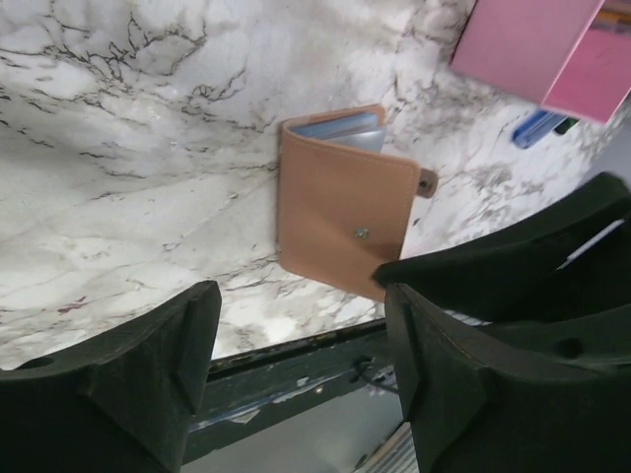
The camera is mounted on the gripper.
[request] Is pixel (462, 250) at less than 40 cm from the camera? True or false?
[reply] true
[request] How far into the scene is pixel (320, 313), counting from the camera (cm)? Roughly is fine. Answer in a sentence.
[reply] The camera sees pixel (320, 313) at a depth of 38 cm.
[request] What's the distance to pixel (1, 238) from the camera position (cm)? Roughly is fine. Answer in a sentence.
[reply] The range from the camera to pixel (1, 238) is 16 cm.
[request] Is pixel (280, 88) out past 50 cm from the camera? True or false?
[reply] false
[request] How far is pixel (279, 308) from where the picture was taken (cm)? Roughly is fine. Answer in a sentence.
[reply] The estimated depth of pixel (279, 308) from the camera is 33 cm.
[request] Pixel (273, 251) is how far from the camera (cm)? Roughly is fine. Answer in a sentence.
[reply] Relative to the camera, pixel (273, 251) sits at a depth of 28 cm.
